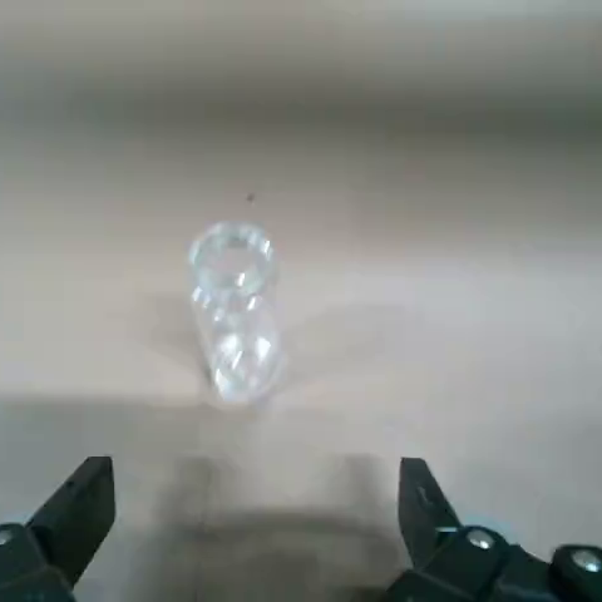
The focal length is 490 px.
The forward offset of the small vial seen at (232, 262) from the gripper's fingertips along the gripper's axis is 4.5 cm.
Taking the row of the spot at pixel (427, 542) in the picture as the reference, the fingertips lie above it.
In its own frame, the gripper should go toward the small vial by 1.4 cm to the left and 6.3 cm up.
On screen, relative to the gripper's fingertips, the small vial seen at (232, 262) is higher.
